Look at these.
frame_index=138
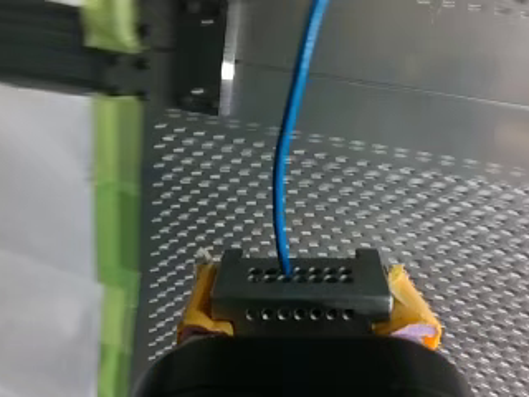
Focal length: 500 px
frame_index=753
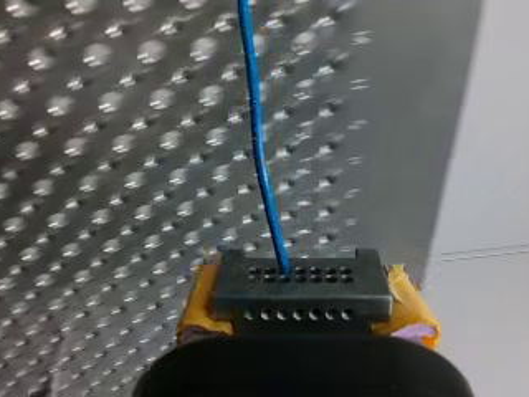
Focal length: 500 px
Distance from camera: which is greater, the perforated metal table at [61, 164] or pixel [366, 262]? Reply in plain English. The perforated metal table at [61, 164] is more distant.
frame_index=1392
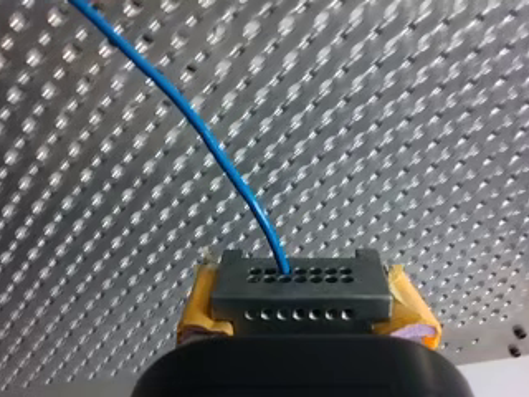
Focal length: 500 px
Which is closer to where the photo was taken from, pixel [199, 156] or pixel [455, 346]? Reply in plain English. Going with pixel [199, 156].
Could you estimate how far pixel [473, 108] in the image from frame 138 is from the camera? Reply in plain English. The depth is 0.414 m.
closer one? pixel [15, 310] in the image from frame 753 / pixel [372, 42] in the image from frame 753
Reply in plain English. Pixel [372, 42] in the image from frame 753 is nearer the lens.
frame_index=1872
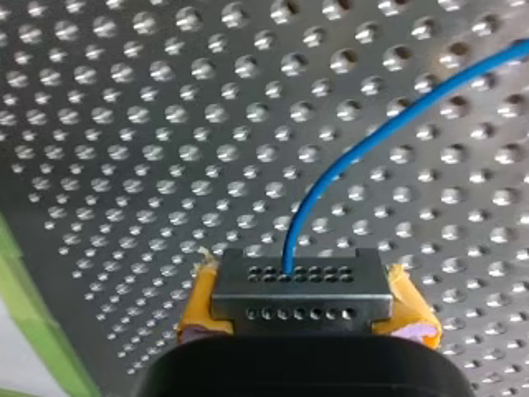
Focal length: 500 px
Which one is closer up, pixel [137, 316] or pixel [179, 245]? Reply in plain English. The nearer one is pixel [179, 245].
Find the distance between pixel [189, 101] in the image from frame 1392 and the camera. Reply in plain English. Roughly 0.306 m.
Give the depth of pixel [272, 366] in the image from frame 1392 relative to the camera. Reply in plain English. Roughly 0.079 m.
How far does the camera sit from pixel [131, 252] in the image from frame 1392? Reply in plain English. 0.376 m.
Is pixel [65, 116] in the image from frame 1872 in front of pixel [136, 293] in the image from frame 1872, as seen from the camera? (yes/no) yes
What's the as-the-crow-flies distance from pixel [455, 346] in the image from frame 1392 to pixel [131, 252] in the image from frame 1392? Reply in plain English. Looks like 0.317 m.
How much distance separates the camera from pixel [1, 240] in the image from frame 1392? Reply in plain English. It's roughly 0.362 m from the lens.
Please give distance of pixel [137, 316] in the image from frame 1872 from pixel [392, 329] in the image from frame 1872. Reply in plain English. Approximately 0.257 m.
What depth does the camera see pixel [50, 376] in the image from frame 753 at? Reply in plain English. Estimated at 0.325 m.
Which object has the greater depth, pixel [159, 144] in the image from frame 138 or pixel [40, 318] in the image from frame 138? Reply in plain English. That would be pixel [40, 318] in the image from frame 138.
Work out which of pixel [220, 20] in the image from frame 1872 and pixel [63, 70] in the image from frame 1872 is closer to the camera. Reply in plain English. It looks like pixel [220, 20] in the image from frame 1872 is nearer.
